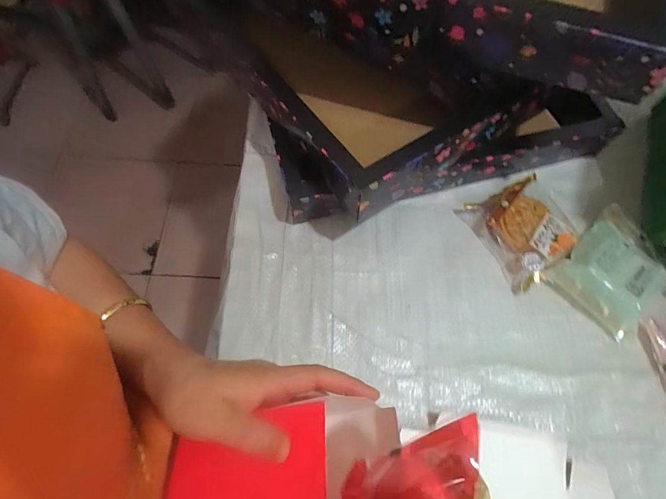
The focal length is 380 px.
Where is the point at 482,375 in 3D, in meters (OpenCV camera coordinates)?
(0.158, 0.134, 0.404)

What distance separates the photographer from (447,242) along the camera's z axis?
47.3cm

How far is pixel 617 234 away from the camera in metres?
0.431

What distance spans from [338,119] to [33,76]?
1.359m

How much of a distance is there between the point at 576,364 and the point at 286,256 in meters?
0.338

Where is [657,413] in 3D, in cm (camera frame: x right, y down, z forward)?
(33.0, 16.7, 38.6)

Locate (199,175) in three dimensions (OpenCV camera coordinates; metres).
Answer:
(-0.461, -0.256, 1.333)

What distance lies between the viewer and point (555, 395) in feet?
1.296

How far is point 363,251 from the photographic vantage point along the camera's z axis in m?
0.466

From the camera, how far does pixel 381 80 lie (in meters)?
0.461

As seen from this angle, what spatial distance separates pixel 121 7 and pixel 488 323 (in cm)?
137.3

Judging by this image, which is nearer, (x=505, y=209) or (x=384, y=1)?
(x=384, y=1)

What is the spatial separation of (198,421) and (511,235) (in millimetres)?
379

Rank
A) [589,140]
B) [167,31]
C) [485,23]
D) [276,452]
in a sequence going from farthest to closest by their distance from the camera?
[167,31] > [589,140] > [485,23] > [276,452]

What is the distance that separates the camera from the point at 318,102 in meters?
0.479

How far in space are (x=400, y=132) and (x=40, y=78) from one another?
55.81 inches

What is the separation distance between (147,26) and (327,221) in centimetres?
114.9

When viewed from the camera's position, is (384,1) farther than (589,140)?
No

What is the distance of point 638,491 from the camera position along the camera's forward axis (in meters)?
0.362

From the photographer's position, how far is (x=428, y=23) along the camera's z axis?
0.334m

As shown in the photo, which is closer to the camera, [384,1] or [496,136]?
[384,1]

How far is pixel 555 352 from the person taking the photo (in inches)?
16.21

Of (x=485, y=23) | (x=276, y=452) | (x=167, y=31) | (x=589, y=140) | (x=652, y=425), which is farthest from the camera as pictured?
(x=167, y=31)
